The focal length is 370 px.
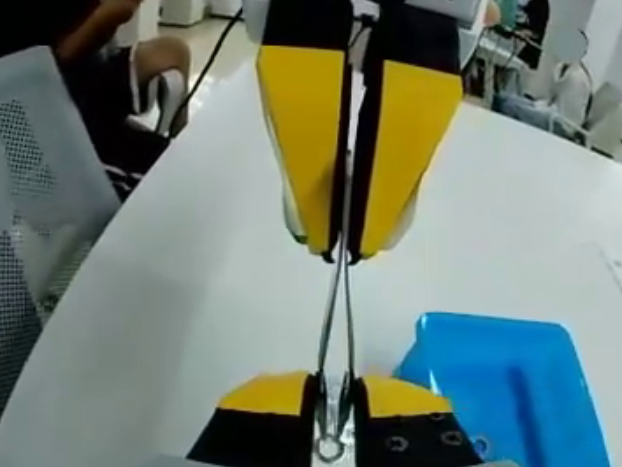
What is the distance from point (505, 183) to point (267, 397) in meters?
0.50

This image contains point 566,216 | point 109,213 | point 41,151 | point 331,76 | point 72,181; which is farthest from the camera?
point 566,216

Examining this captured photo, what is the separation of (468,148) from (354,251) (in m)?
0.54

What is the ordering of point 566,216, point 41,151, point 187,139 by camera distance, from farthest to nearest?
point 566,216 > point 187,139 > point 41,151

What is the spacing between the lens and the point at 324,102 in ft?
0.26

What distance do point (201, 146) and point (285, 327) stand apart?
24.5 cm

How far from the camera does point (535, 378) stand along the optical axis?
8.90 inches

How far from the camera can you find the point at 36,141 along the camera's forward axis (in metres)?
0.23

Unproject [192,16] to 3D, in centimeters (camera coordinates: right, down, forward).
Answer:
(-137.1, -237.8, 348.1)

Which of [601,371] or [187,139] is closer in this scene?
[601,371]

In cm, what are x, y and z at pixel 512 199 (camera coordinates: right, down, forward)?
(27.1, -4.4, 44.9)

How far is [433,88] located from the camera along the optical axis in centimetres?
8.0

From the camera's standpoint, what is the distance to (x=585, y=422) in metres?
0.16

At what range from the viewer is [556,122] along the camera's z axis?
1.77 meters

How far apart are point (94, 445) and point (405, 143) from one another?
216 mm

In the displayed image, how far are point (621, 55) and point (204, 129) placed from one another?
14.218ft

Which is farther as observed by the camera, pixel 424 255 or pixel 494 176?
pixel 494 176

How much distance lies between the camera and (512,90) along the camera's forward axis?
200.2 centimetres

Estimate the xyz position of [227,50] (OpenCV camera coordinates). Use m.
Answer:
(-0.791, -1.661, 3.047)

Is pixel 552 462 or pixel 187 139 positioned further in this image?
pixel 187 139

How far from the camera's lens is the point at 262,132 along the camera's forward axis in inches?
17.73

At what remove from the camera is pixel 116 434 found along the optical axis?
6.58 inches

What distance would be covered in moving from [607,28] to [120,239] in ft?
15.01
